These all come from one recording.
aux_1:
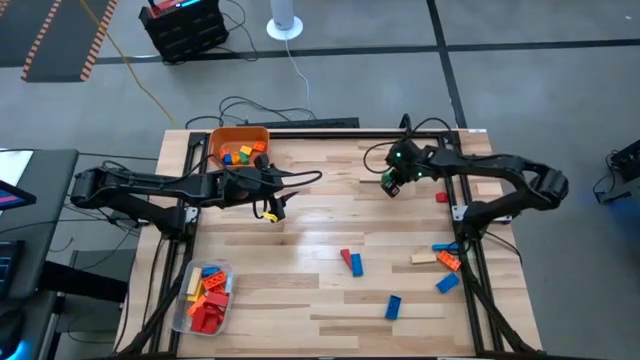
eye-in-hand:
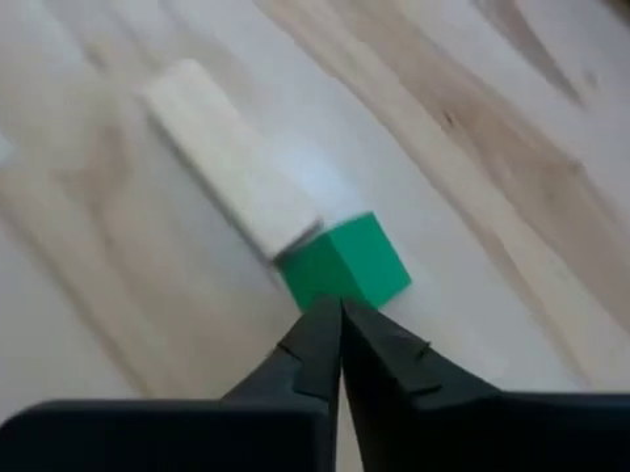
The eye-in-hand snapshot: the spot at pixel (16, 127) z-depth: 6 in
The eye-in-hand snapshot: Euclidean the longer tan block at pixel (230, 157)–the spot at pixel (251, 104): 1 in
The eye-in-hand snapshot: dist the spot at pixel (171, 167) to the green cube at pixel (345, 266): 3 in
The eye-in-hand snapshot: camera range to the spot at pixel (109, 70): 6 in
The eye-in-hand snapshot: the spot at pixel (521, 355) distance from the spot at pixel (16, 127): 8 in
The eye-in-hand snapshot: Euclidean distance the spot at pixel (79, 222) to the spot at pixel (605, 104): 8 in
